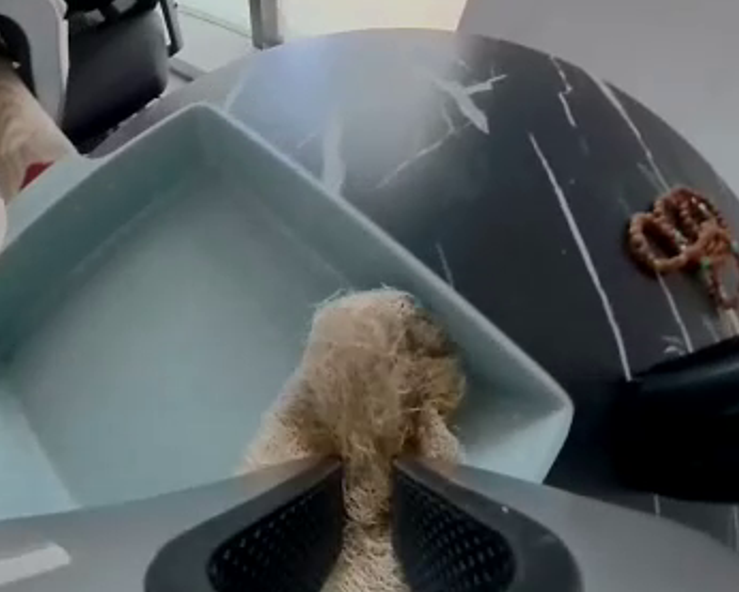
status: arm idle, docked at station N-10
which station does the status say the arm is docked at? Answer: The arm is docked at station N-10.
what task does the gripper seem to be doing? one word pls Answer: Cleaning
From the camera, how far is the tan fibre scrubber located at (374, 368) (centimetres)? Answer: 10.8
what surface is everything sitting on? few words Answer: Round black table with white veining
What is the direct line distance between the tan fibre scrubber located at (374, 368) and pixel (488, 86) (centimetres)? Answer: 24.7
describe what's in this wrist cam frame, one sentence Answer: A gripper holds a tan fibrous scrubber inside a pale teal rectangular dish on a dark marble-look table, with a bunch of brown beads off to the right.
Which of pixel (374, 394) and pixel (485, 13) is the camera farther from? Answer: pixel (485, 13)
